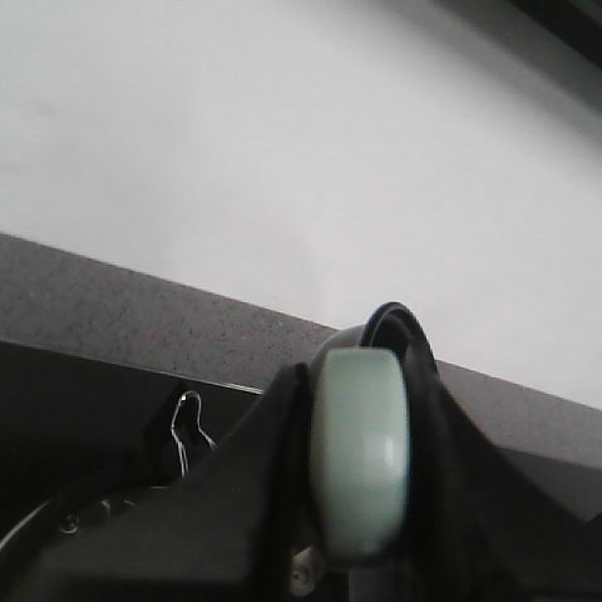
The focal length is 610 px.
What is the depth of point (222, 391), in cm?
42.9
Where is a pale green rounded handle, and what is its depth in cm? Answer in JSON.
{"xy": [360, 432], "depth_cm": 9.0}
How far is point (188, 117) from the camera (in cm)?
39.7
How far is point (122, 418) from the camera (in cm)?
36.8
